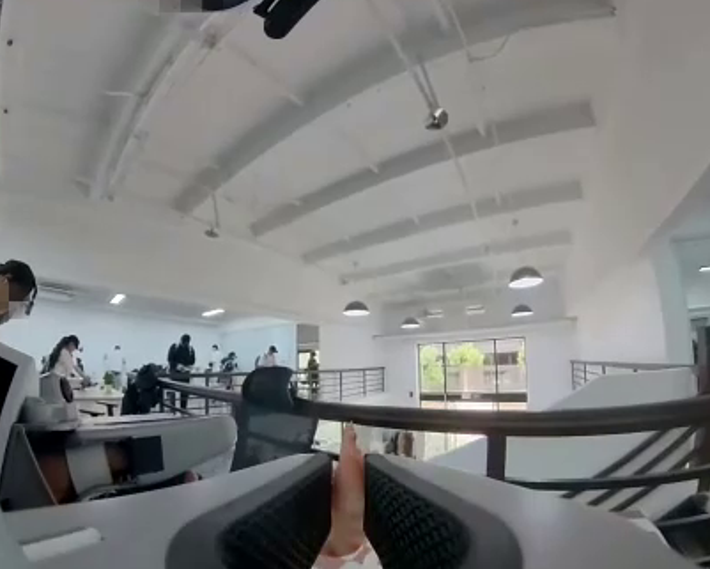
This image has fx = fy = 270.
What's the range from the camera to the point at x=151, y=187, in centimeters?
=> Roughly 317.7cm.
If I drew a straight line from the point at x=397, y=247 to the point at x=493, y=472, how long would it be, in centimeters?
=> 496.7cm
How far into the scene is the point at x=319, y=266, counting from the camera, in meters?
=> Looks like 6.124m.
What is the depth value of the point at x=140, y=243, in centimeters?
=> Estimated at 340.0cm.
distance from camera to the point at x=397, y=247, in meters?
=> Estimated at 5.433m.
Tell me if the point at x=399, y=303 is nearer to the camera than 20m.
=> yes
